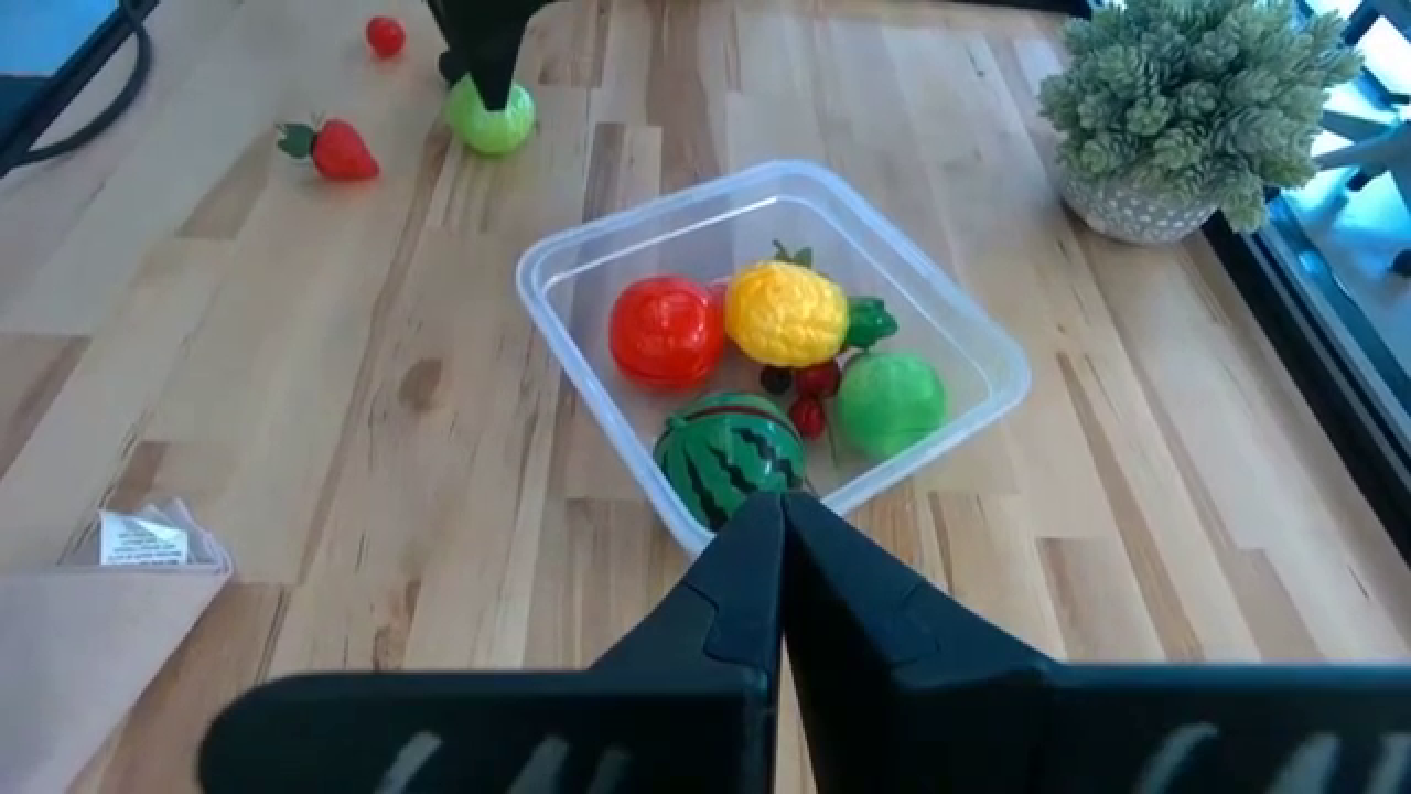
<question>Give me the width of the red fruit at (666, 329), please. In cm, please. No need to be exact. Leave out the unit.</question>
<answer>5</answer>
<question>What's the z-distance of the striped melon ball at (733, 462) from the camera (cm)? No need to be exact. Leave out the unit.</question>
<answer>27</answer>
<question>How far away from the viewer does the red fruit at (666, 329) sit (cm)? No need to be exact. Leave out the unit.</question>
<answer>34</answer>
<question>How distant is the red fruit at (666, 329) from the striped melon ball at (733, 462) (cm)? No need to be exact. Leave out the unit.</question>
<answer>9</answer>
